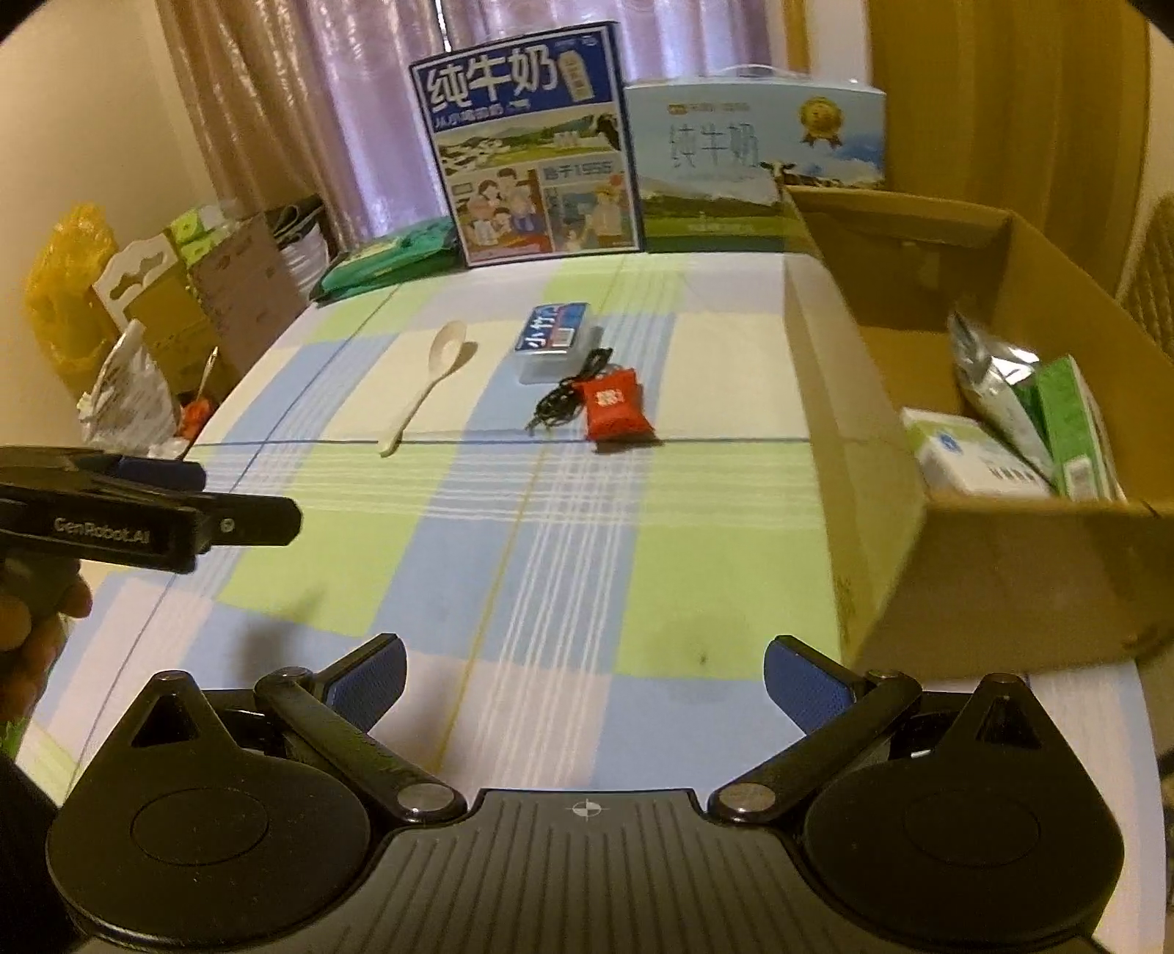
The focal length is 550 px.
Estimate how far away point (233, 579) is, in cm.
34.8
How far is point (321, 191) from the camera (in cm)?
135.9
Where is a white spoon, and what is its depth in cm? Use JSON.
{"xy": [450, 339], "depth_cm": 48.7}
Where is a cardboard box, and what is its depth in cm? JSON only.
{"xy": [947, 584], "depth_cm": 16.4}
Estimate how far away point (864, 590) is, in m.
0.21
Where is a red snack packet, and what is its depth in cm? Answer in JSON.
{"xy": [613, 395], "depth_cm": 37.8}
